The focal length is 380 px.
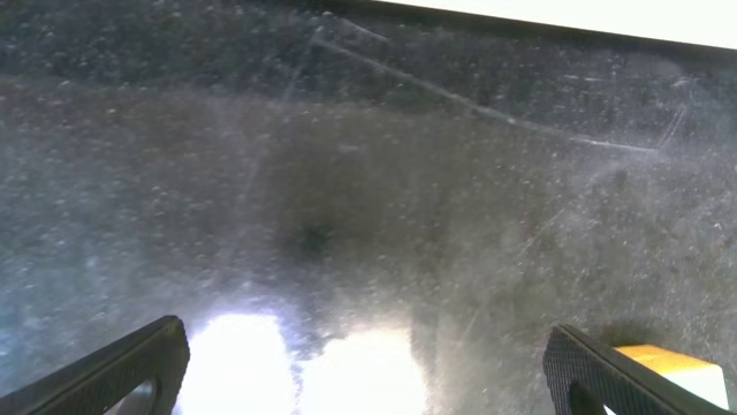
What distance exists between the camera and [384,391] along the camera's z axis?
242 mm

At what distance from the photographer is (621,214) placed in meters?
0.280

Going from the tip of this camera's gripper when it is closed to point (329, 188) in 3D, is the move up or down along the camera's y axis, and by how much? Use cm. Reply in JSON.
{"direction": "up", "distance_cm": 4.5}

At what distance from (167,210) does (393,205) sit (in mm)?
143

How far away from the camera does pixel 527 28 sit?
0.913ft

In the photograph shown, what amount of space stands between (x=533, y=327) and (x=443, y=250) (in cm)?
8.4

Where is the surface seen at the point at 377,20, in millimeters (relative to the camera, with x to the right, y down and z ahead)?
(7, -133, 261)

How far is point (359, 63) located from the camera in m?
0.258

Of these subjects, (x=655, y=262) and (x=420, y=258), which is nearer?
(x=420, y=258)

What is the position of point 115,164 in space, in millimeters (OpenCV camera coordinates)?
(-153, -29, 229)

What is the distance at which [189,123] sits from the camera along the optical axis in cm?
23.8

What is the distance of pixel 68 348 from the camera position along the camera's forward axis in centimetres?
21.7

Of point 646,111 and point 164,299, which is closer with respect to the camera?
point 164,299

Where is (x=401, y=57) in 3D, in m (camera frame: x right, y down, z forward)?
(0.024, -0.108, 0.263)

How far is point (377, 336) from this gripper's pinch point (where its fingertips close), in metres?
0.154

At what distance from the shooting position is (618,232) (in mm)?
278

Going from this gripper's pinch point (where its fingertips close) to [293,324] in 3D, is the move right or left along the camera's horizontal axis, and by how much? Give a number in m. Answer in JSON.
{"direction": "left", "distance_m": 0.047}

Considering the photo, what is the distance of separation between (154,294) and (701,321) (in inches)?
15.20

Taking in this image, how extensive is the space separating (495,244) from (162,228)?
0.218 m

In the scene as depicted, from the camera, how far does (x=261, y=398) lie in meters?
0.231

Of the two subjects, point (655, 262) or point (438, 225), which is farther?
point (655, 262)

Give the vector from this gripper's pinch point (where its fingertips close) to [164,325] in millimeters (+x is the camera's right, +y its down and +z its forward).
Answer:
(-48, -4, -11)

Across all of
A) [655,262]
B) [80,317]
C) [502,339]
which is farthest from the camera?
[655,262]

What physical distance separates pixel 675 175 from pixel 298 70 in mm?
294

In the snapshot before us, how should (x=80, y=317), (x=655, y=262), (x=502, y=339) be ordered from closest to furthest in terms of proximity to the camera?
(x=80, y=317) < (x=502, y=339) < (x=655, y=262)

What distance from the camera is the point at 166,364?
3.41 inches
